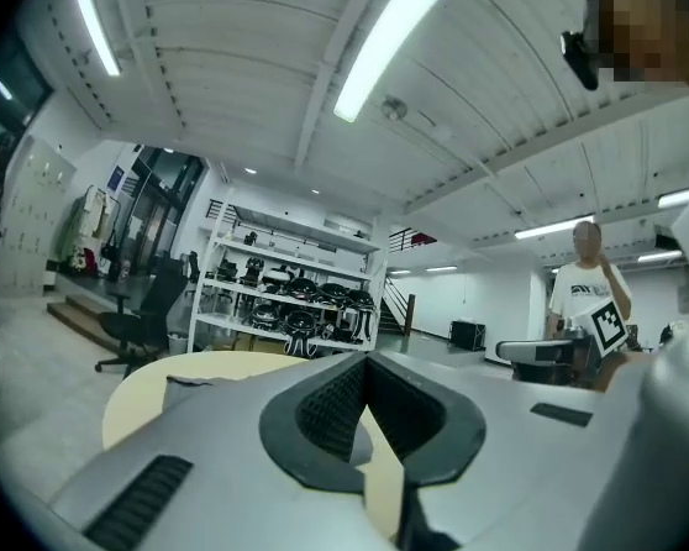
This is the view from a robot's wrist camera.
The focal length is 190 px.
How far from the camera would you say the spot at pixel column 488, row 130 is? Tell me briefly.

Approximately 3.8 ft.

How far from the camera would you say the spot at pixel column 467, row 316 is? Tell me briefly.

Approximately 14.7 ft.

How far from the camera would you say the spot at pixel column 374, row 313 is? Tell me briefly.

Approximately 7.1 ft.

How far from the camera would you say the spot at pixel column 330, row 350 is? Tell me briefly.

Approximately 7.5 ft.

How far from the camera would you say the spot at pixel column 435, row 185 is? Tell me briefly.

Approximately 7.3 ft.

